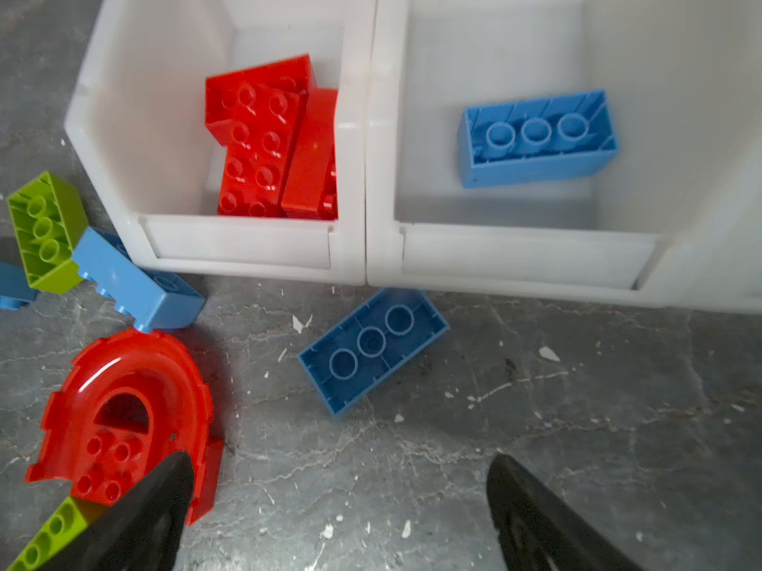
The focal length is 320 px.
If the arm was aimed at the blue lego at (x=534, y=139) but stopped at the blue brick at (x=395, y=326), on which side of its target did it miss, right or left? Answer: left
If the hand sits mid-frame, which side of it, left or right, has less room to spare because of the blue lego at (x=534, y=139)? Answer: right
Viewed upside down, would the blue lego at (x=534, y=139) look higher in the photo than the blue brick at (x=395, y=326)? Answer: no
